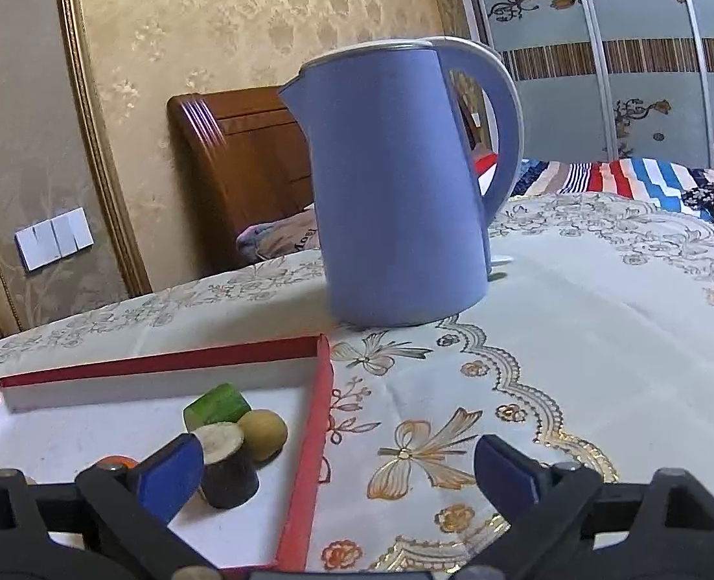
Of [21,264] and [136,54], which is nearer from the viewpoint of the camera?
[21,264]

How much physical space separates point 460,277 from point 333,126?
161mm

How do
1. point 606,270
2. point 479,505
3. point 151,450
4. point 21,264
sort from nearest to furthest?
point 479,505, point 151,450, point 606,270, point 21,264

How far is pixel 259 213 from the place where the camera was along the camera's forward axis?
1.266m

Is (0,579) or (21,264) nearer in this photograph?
(0,579)

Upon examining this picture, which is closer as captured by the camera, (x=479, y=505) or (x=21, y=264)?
(x=479, y=505)

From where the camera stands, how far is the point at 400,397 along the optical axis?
0.967 feet

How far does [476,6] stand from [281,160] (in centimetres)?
275.9

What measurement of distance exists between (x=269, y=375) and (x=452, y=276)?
0.171m

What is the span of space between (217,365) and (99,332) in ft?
0.937

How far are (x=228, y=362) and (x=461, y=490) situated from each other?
19.0 centimetres

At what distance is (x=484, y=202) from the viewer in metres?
0.428

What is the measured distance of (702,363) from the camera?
0.253 meters

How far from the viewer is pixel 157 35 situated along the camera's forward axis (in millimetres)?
1121

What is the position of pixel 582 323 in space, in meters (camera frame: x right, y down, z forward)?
(0.171, 0.023, 0.337)

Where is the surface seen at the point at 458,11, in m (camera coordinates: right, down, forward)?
(0.636, -1.726, 2.593)

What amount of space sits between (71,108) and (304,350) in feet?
3.161

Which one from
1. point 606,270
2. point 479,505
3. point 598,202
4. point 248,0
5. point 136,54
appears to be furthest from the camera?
point 248,0

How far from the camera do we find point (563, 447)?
222mm

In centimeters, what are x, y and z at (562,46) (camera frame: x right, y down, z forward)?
(146.9, -175.8, 291.9)

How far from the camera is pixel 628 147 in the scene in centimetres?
292.8

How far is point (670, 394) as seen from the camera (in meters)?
0.235

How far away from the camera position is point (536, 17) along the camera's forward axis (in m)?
2.931
